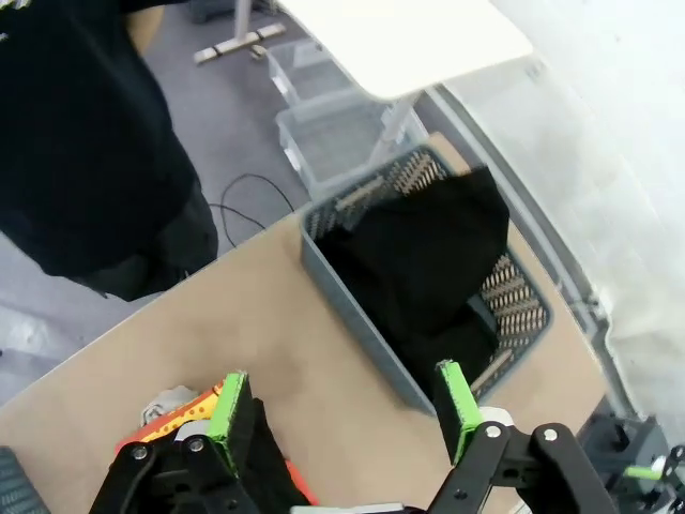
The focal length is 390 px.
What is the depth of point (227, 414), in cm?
11.1
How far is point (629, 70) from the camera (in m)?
0.979
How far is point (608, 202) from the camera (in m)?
1.372
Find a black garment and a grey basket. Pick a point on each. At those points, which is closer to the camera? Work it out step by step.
Black garment: pixel (420, 254), depth ≈ 47.5 cm
Grey basket: pixel (510, 295), depth ≈ 52.6 cm
Depths: 47.5 < 52.6
Answer: black garment
